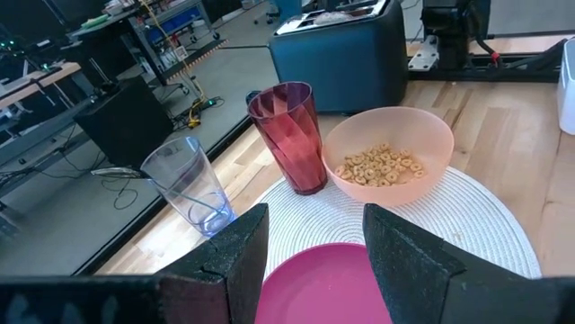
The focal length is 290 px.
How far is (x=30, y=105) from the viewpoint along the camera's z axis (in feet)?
8.48

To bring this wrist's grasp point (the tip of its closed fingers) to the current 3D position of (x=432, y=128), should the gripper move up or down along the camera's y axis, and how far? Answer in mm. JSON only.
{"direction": "up", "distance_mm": 71}

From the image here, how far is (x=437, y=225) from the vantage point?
1.174 ft

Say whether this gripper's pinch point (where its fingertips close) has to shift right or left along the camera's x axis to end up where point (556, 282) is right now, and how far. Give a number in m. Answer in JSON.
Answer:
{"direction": "right", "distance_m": 0.024}

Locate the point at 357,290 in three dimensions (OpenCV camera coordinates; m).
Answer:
(0.075, 0.140, 0.324)

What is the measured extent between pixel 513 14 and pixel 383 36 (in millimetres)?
2736

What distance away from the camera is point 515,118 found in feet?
1.49

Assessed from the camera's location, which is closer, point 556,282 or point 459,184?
point 556,282

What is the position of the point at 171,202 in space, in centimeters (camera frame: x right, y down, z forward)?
(-16.2, 5.2, 39.5)

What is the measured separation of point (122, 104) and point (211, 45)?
2657 millimetres

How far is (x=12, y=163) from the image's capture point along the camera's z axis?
2.70 metres

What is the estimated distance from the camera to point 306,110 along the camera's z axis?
37.4cm

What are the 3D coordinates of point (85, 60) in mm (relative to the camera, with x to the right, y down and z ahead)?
(-2187, -1111, 3080)

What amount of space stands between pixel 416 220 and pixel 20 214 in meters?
3.39

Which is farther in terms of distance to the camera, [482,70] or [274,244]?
[482,70]

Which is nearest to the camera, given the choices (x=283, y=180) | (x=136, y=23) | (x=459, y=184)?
(x=459, y=184)

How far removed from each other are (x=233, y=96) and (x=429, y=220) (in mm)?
2911

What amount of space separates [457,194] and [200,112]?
2.92m

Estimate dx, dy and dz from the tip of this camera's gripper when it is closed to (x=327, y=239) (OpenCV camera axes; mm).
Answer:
(40, 82, 282)

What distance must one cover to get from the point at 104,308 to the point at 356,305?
32.1 centimetres

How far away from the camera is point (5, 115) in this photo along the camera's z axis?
2.52m

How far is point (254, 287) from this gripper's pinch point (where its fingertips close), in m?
0.04

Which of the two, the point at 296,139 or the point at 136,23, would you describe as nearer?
the point at 296,139

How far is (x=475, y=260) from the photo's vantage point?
64mm

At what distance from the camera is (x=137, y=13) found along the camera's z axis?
10.033 ft

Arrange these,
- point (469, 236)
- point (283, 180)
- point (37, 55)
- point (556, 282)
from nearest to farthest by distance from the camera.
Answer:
1. point (556, 282)
2. point (469, 236)
3. point (283, 180)
4. point (37, 55)

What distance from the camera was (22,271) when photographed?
196.3 cm
